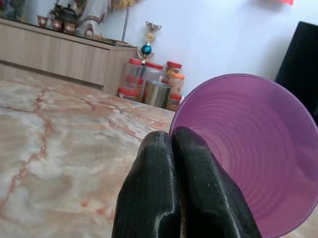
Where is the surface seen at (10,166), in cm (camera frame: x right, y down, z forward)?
(-22.0, 7.0, 32.8)

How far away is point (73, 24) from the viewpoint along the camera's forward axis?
1.007 m

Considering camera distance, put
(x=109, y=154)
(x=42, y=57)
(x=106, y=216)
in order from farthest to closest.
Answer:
(x=42, y=57)
(x=109, y=154)
(x=106, y=216)

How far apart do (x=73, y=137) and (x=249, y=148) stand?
396 millimetres

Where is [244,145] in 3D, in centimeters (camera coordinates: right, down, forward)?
(5.3, 1.6, 14.4)

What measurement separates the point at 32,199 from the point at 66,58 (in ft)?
2.679

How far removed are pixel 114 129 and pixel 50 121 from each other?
0.148m

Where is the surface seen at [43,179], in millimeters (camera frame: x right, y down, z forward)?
(-165, 87, 319)

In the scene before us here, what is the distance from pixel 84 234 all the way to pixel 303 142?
237 mm

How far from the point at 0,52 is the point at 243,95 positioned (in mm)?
1173

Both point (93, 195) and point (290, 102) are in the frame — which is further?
point (93, 195)

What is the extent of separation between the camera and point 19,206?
263mm

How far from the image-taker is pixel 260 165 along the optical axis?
136mm

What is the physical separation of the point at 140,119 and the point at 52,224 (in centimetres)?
45.3

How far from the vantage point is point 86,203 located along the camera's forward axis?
0.978 feet

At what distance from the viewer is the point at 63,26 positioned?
0.999 metres

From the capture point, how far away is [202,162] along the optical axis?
0.225 feet

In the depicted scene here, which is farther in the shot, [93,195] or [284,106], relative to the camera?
[93,195]

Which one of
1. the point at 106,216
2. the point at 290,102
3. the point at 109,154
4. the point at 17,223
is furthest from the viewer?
the point at 109,154

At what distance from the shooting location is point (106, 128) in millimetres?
553

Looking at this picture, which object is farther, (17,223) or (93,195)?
(93,195)

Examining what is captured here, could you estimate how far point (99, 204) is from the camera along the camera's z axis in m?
0.302

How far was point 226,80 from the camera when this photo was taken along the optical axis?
0.385 feet
